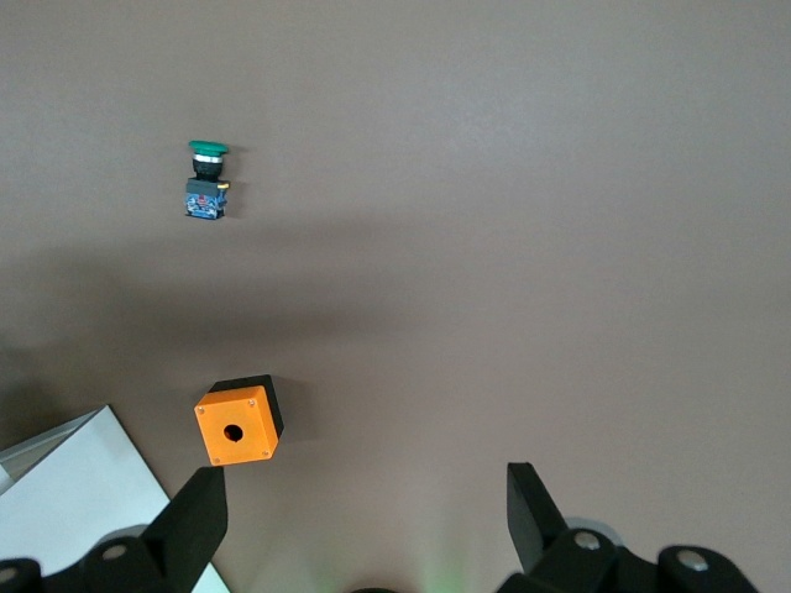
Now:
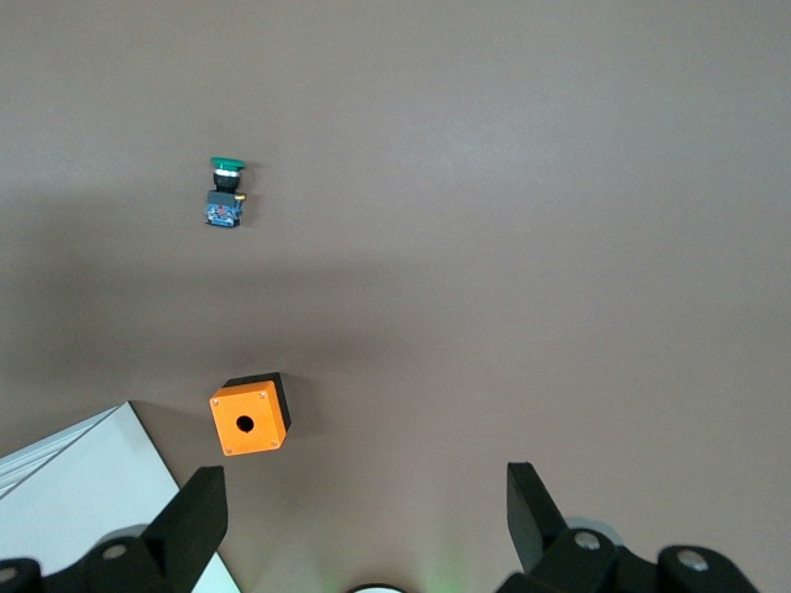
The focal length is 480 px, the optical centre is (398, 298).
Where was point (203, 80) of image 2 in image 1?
[178, 52]
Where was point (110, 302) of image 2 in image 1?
[84, 299]
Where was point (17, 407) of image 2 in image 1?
out of view
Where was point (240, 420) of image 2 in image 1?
[228, 429]
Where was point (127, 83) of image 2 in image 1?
[92, 54]
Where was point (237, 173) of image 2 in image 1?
[220, 159]
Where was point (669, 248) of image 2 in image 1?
[694, 244]
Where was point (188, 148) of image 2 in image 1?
[164, 130]
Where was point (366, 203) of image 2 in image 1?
[363, 192]
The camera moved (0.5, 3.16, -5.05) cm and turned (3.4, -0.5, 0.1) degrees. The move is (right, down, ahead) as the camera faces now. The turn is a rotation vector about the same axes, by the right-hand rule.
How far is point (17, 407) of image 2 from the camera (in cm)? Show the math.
Same point in image 1: out of view, so can't triangulate
Depth ≈ 64.4 cm
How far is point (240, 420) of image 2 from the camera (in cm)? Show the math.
Same point in image 1: (228, 429)
Lens distortion: small
Corrected for the turn = (228, 429) rotated by (-3.4, 0.5, -0.1) degrees = (230, 460)
Disparity in y = 460 - 420 = 40 px
Pixels from centre = 460 - 298 = 162 px
Depth = (focal length * move down - pixels from centre * move ahead) / disparity = (480 * 3.16 - 162 * (-5.05)) / 40 = (1516.8 - (-818.1)) / 40 = 2334.9 / 40 = 58.4 cm
